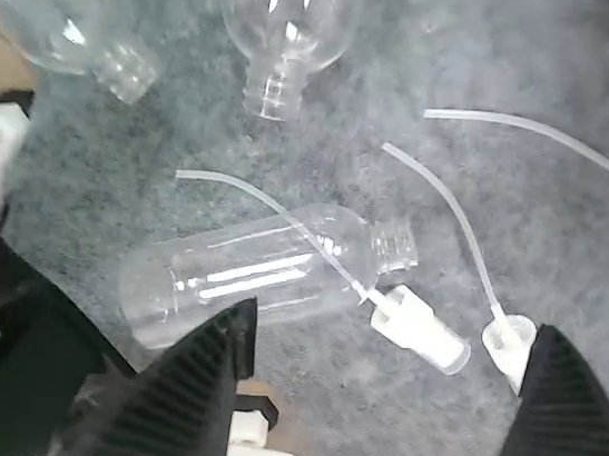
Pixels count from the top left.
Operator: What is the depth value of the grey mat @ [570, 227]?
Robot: 21.2cm
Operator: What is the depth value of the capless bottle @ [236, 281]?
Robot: 22.4cm
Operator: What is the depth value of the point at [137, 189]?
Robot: 20.8cm
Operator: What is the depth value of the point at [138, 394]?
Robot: 9.5cm
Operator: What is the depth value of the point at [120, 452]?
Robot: 8.2cm
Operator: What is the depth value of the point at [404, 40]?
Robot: 18.2cm
